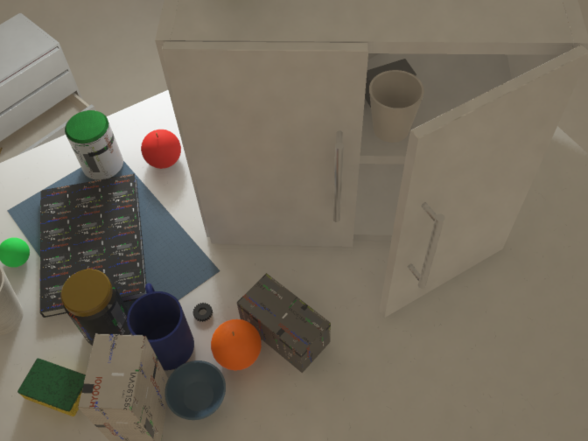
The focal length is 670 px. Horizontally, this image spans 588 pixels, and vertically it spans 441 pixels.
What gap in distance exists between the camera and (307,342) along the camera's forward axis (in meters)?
0.943

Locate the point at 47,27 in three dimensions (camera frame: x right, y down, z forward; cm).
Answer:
(-99.5, -77.9, 271.0)

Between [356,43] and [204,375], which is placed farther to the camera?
[204,375]

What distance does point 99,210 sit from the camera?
114.3 cm

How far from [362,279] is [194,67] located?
0.459 meters

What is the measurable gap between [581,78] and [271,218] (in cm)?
186.6

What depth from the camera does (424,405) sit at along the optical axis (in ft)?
3.152

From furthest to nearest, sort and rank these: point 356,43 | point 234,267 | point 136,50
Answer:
point 136,50
point 234,267
point 356,43

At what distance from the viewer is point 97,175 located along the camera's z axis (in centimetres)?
118.4

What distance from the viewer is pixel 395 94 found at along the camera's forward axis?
0.938 m

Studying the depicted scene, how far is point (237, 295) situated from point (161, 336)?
0.438ft

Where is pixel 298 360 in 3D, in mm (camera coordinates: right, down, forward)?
(7, 201, 961)

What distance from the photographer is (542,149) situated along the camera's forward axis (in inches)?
34.38

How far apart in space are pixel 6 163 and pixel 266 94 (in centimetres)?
64.6

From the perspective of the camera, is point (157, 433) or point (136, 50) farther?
point (136, 50)

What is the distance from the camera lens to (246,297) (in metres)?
0.985

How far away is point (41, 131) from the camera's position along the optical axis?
7.042 ft

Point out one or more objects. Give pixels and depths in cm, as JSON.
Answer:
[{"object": "box", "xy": [285, 322], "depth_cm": 96.1}, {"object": "gear", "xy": [202, 307], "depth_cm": 105.0}, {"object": "bowl", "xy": [195, 390], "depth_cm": 97.9}]
